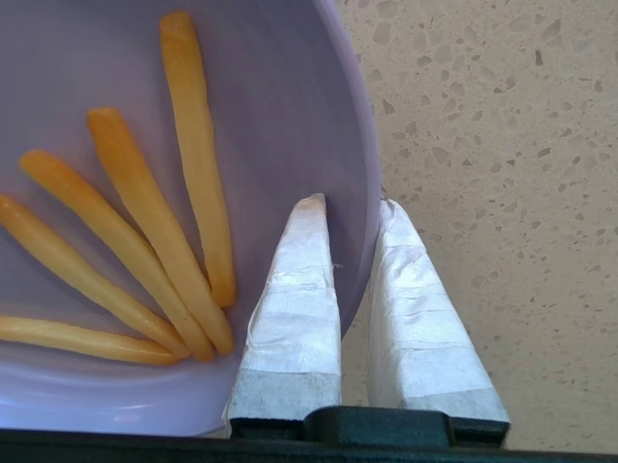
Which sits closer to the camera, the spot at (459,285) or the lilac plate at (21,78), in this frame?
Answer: lilac plate at (21,78)
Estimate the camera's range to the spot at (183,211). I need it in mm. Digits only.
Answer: 137
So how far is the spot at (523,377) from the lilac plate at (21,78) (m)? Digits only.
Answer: 0.218
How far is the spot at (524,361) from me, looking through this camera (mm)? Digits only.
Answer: 178
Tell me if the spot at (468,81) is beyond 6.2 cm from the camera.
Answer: Yes.
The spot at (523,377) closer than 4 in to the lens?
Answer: No.
